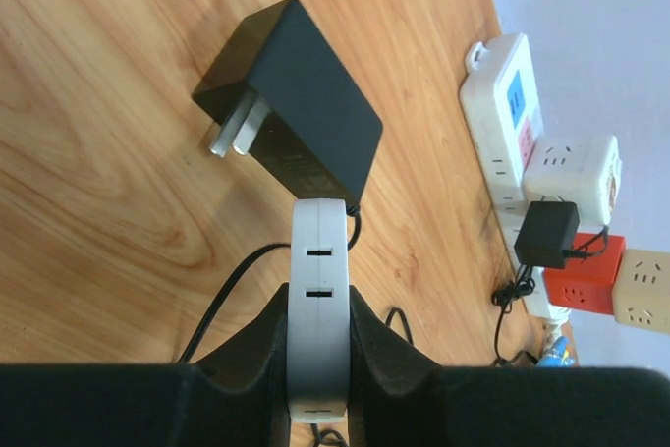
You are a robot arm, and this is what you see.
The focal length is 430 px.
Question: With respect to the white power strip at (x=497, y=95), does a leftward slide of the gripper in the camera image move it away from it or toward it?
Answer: away from it

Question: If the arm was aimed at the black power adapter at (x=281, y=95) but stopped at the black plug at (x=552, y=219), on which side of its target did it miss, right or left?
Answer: right

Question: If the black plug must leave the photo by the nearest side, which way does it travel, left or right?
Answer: right

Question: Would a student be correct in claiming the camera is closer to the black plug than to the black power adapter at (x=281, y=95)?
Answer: no

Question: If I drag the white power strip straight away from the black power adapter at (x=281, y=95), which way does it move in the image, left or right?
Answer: right

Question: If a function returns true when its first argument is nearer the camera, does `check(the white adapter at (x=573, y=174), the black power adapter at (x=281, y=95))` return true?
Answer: no

